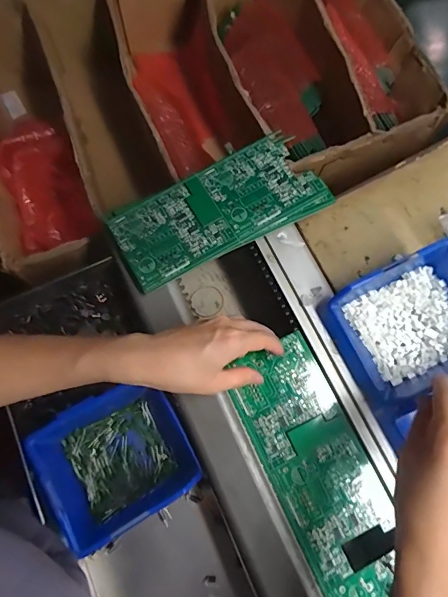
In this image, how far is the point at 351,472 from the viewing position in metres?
0.381

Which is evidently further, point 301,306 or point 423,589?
point 301,306

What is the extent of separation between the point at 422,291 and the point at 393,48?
44.2 cm

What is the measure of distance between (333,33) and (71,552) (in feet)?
2.339

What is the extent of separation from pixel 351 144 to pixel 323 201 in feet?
0.554

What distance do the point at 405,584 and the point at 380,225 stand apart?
33.7 centimetres

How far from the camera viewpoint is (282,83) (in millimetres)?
608

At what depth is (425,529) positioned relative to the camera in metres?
0.246

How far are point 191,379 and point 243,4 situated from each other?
67.4 cm

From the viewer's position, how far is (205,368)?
331mm

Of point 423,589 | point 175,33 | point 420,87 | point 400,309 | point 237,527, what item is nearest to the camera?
point 423,589

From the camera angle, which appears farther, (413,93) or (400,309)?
(413,93)

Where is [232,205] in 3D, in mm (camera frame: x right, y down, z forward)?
(9, -99, 421)

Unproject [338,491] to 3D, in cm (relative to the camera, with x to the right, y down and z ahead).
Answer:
(10.9, 18.4, 37.7)

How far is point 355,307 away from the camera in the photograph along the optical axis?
0.407 metres

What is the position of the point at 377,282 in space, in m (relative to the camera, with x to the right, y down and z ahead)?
(0.158, -0.017, 0.408)

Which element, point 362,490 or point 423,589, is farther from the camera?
point 362,490

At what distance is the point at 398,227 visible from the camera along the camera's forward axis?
447mm

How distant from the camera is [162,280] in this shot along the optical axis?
403 millimetres

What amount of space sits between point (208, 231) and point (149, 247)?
0.064 m

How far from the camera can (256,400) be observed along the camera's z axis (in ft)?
1.309

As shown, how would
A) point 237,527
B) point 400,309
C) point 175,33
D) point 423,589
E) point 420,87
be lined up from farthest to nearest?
point 175,33
point 420,87
point 400,309
point 237,527
point 423,589

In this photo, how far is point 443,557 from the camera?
0.782 feet
